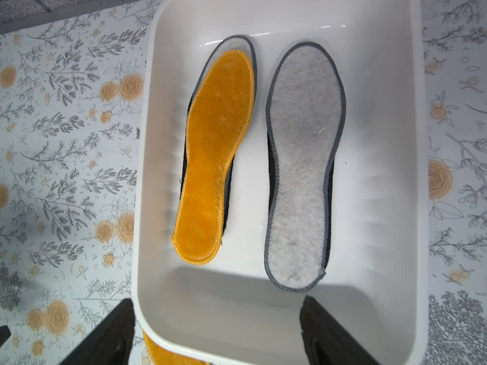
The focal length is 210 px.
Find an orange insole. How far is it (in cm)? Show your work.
Pixel: (214, 154)
Opposite edges: (185, 261), (235, 49)
Size in the image = √((235 − 185)² + (261 − 49)²) = 218 px
Actual size ≈ 23.8 cm
Depth = focal length × actual size / size in the image = 210 × 23.8 / 218 = 22.9 cm
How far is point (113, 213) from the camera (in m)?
0.311
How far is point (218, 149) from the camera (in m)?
0.242
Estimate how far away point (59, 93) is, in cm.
35.8
